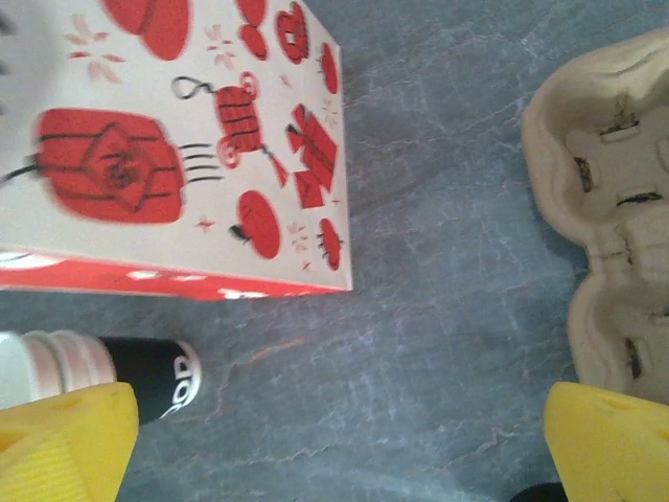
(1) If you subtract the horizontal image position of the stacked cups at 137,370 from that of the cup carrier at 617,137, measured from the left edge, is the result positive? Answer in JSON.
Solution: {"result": "yes"}
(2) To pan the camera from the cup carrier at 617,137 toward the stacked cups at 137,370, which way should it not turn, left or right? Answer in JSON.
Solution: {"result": "right"}
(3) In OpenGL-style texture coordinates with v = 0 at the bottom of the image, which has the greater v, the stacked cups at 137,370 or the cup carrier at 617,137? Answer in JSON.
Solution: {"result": "the cup carrier"}
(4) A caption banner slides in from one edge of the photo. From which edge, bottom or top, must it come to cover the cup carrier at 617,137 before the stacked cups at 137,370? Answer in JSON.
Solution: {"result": "top"}
